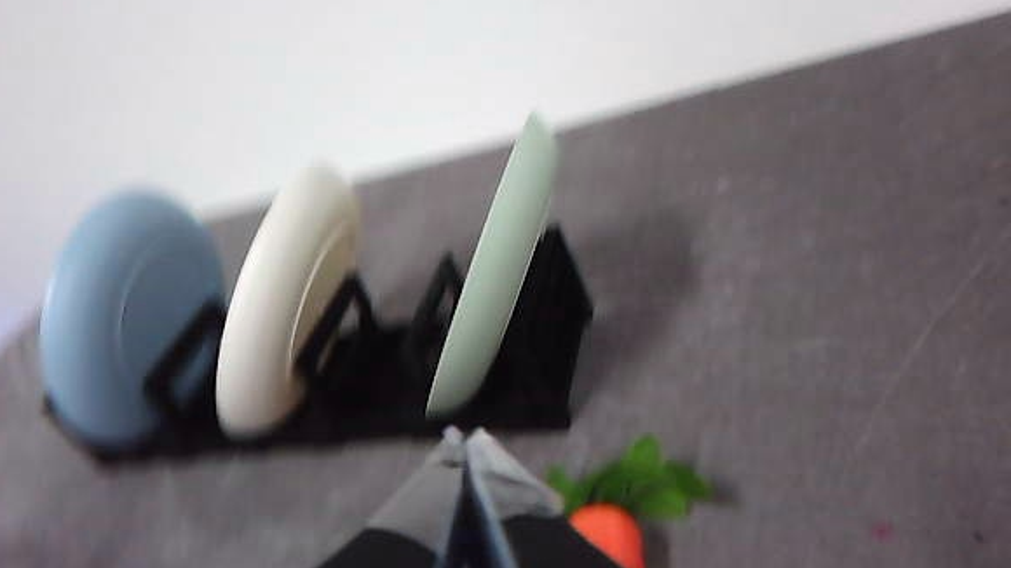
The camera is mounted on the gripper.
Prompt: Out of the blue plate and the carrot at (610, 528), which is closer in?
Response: The carrot is closest.

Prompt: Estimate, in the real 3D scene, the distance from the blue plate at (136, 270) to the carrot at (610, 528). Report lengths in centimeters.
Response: Straight line: 36 cm.

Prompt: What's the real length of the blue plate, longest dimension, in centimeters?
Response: It's about 17 cm long.

